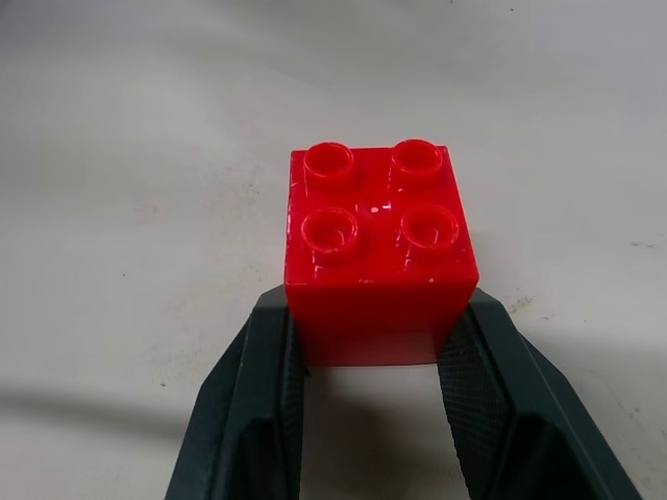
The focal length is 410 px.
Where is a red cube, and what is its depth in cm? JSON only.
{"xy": [380, 268], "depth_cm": 6.7}
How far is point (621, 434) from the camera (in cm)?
8.4
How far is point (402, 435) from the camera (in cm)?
8.3
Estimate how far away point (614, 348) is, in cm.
9.4
